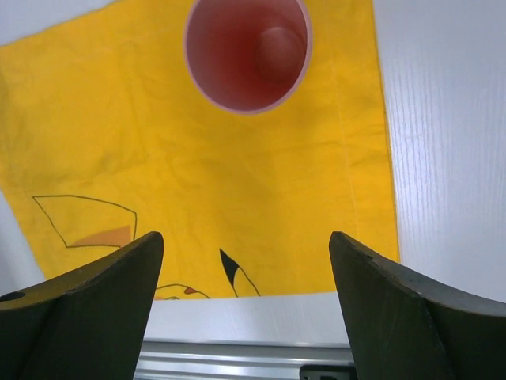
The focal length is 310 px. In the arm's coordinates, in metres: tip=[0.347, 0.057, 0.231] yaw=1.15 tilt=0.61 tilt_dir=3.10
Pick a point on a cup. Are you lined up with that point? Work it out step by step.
Cup: at (248, 47)
Where the gripper would land if lowered vertically: (294, 155)
Error right in the image ~ -0.049 m
Error up in the image ~ 0.109 m
Image right, in the arm's axes = (cos(yaw), sin(yaw)) = (cos(1.15), sin(1.15)) = (0.408, 0.913)
Image up, in the arm's axes = (-sin(yaw), cos(yaw)) = (-0.913, 0.408)
Move = error right * image right + error up * image up = -0.049 * (0.408, 0.913) + 0.109 * (-0.913, 0.408) = (-0.120, 0.000) m
Target = tip + move = (0.347, 0.057) + (-0.120, 0.000) = (0.227, 0.057) m
Length of the move = sqrt((-0.120)**2 + 0.000**2) = 0.120 m
Lined up (within 0.02 m)? 0.120 >= 0.02, so no
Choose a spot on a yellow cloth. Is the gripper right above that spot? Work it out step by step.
Yellow cloth: at (116, 152)
Where the gripper would land if lowered vertically: (294, 155)
Error right in the image ~ -0.227 m
Error up in the image ~ -0.009 m
Image right, in the arm's axes = (cos(yaw), sin(yaw)) = (cos(1.15), sin(1.15)) = (0.408, 0.913)
Image up, in the arm's axes = (-sin(yaw), cos(yaw)) = (-0.913, 0.408)
Move = error right * image right + error up * image up = -0.227 * (0.408, 0.913) + (-0.009) * (-0.913, 0.408) = (-0.084, -0.211) m
Target = tip + move = (0.347, 0.057) + (-0.084, -0.211) = (0.263, -0.154) m
Length of the move = sqrt((-0.084)**2 + (-0.211)**2) = 0.227 m
Lined up (within 0.02 m)? 0.227 >= 0.02, so no
